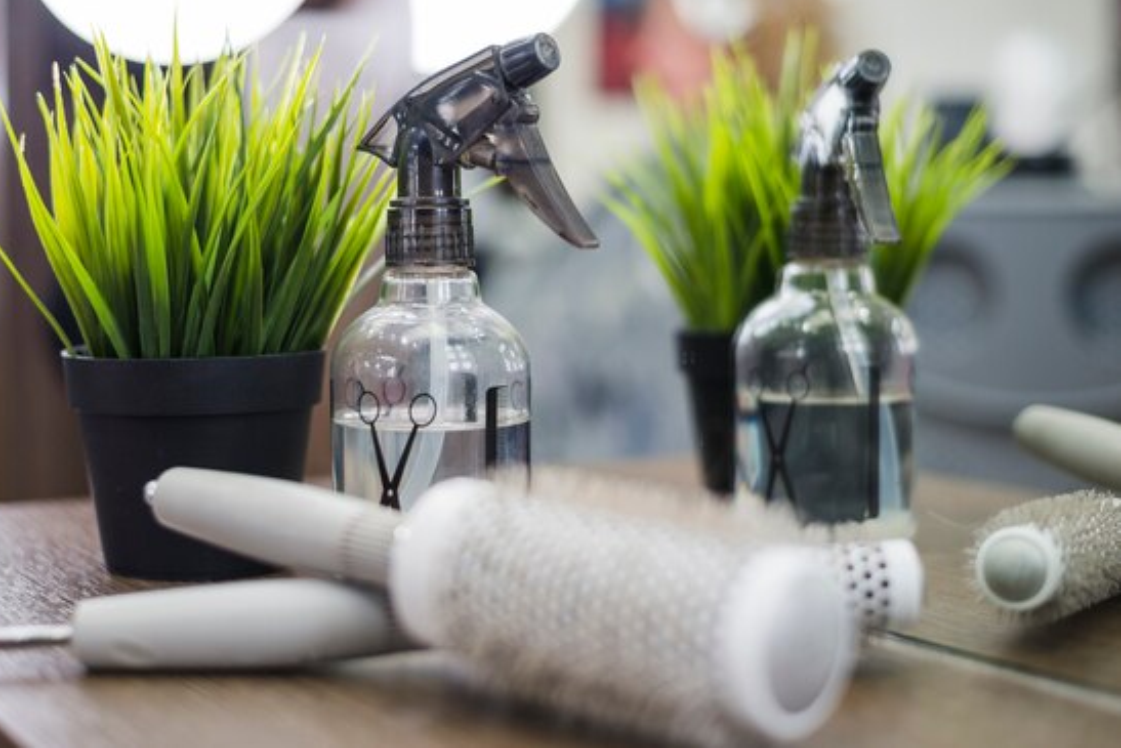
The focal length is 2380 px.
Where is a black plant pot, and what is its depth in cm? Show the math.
Location: (185, 435)
Edges: (97, 509), (320, 351)
Apparent size = √((320 − 97)² + (509 − 351)²) = 273 px
True size ≈ 9.8 cm
Depth = focal length × true size ÷ apparent size = 2380 × 9.8 ÷ 273 = 85.4 cm
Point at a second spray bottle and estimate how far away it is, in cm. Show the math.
Location: (431, 302)
Edges: (402, 507), (492, 48)
Apparent size = √((492 − 402)² + (507 − 48)²) = 468 px
True size ≈ 16.3 cm
Depth = focal length × true size ÷ apparent size = 2380 × 16.3 ÷ 468 = 82.9 cm
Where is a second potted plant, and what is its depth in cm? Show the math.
Location: (195, 271)
Edges: (162, 574), (220, 58)
Apparent size = √((220 − 162)² + (574 − 58)²) = 519 px
True size ≈ 18.7 cm
Depth = focal length × true size ÷ apparent size = 2380 × 18.7 ÷ 519 = 85.8 cm
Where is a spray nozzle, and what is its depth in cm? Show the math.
Location: (472, 140)
Edges: (394, 261), (548, 35)
Apparent size = √((548 − 394)² + (261 − 35)²) = 273 px
True size ≈ 9.4 cm
Depth = focal length × true size ÷ apparent size = 2380 × 9.4 ÷ 273 = 81.9 cm
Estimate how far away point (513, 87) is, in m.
0.818
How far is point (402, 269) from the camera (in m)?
0.842
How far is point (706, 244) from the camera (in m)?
1.038
